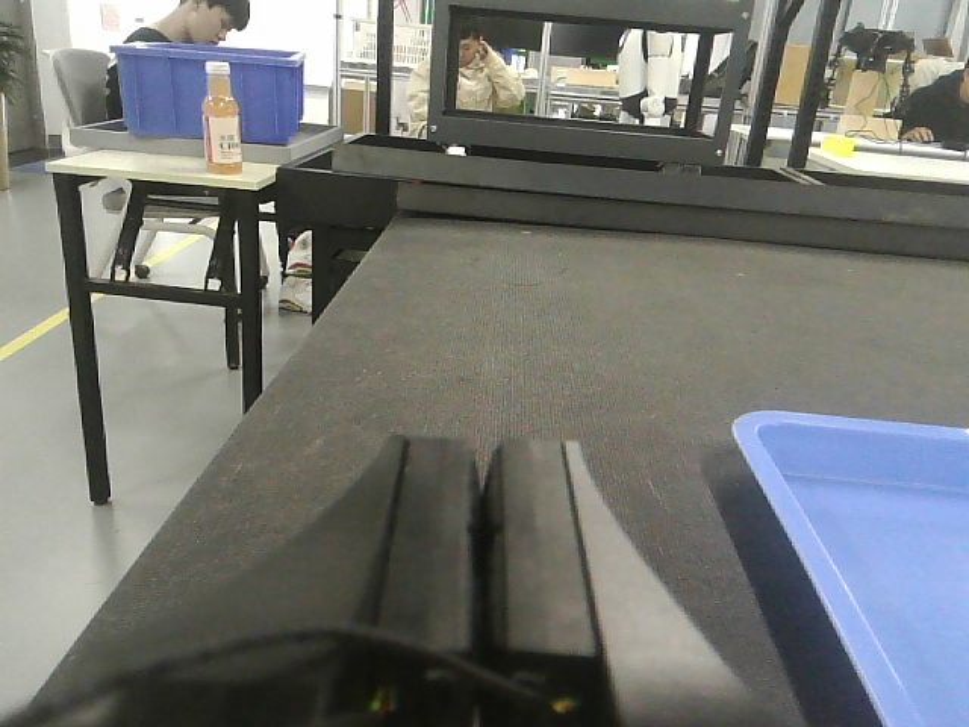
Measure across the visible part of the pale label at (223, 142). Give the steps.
Physical size: about 7.5 cm
Edges: (221, 117), (225, 162)
Apparent size = sqrt((225 - 221)^2 + (162 - 117)^2) = 45 px
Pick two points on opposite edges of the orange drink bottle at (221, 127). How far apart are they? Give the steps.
Physical size: about 18.1 cm
Edges: (219, 62), (224, 172)
Apparent size = sqrt((224 - 219)^2 + (172 - 62)^2) = 110 px
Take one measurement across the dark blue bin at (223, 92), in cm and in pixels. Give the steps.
Physical size: about 32.5 cm
Edges: (122, 86), (303, 98)
Apparent size = sqrt((303 - 122)^2 + (98 - 86)^2) = 181 px
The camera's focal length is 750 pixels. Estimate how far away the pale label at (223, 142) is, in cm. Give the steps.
Depth = focal length * physical size / apparent size = 750 * 7.5 / 45 = 125.0 cm
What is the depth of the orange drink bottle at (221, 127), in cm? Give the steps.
Depth = focal length * physical size / apparent size = 750 * 18.1 / 110 = 123.4 cm
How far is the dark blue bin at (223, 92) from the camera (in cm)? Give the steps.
Depth = focal length * physical size / apparent size = 750 * 32.5 / 181 = 134.7 cm
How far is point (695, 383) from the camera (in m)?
0.547
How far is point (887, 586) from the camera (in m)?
0.343
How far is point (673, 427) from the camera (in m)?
0.472
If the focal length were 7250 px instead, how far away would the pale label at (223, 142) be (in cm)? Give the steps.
Depth = focal length * physical size / apparent size = 7250 * 7.5 / 45 = 1208.3 cm
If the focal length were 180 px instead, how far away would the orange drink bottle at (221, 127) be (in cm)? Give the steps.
Depth = focal length * physical size / apparent size = 180 * 18.1 / 110 = 29.6 cm
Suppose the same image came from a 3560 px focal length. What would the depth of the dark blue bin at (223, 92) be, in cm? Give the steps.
Depth = focal length * physical size / apparent size = 3560 * 32.5 / 181 = 639.2 cm
